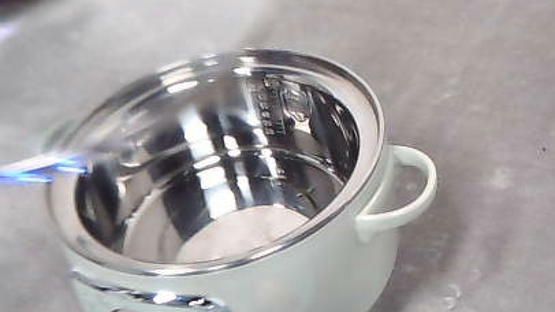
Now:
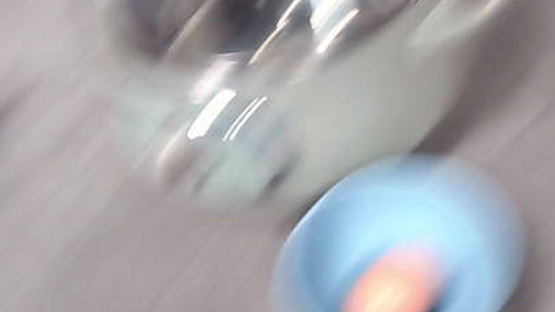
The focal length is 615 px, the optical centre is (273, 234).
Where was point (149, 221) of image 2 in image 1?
out of view
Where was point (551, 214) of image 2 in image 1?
out of view
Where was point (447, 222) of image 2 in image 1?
out of view
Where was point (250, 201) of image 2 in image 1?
out of view
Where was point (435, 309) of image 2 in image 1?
out of view
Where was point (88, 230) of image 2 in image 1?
out of view
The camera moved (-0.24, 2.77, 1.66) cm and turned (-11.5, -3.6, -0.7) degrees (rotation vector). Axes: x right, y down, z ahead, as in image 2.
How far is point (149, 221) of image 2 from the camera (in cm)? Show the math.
Match in image 1: out of view, so can't triangulate
Estimated depth ≈ 46.5 cm
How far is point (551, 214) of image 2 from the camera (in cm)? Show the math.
Match in image 1: out of view, so can't triangulate
Estimated depth ≈ 39.6 cm
